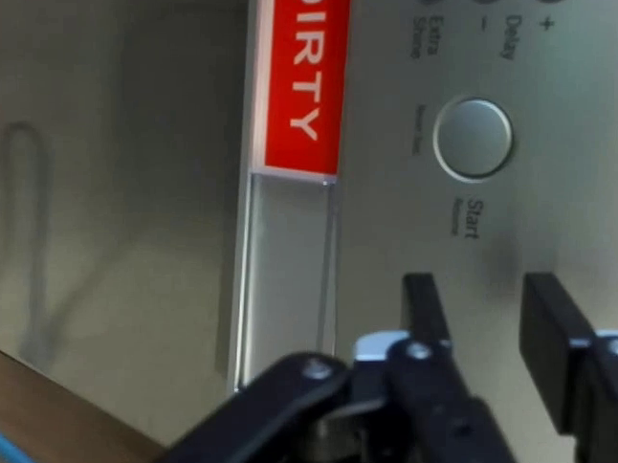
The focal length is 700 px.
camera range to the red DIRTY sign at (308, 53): 0.23 m
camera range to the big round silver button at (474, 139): 0.19 m
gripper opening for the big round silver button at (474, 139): 0.02 m
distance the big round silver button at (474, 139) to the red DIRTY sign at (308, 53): 0.07 m
